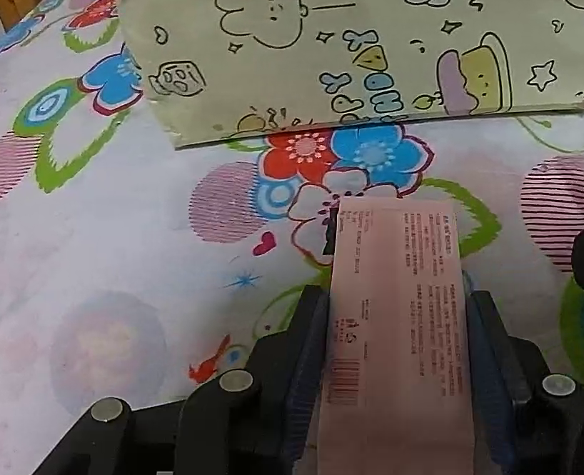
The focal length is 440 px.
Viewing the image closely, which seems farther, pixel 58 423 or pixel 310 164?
pixel 310 164

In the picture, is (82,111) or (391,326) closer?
(391,326)

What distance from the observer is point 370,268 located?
12.9 cm

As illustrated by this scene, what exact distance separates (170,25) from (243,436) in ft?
0.405

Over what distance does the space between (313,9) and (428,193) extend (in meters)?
0.077

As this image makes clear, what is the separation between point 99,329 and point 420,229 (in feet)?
0.376

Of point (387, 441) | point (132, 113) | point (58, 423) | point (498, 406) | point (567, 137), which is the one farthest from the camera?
point (132, 113)

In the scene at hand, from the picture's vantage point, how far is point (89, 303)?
148 mm

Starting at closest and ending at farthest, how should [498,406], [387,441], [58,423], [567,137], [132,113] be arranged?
[498,406] < [387,441] < [58,423] < [567,137] < [132,113]

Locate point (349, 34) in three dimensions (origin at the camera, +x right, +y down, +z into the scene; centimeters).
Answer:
(1.8, -6.9, 13.8)

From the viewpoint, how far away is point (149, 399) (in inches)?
4.90

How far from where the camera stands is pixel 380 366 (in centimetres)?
11.0

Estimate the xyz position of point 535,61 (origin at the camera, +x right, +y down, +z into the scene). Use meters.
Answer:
(0.094, -0.069, 0.143)

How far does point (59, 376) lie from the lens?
5.21 inches

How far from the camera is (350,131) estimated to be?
178 millimetres

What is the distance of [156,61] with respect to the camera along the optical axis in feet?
0.473

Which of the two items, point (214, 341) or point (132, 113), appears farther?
point (132, 113)

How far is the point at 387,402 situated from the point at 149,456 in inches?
2.35

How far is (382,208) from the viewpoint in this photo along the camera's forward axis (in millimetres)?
143

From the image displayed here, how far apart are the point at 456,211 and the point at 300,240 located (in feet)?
0.182

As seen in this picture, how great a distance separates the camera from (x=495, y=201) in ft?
0.479

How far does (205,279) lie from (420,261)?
71mm

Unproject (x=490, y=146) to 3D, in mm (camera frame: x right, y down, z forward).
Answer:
(80, -37, 162)
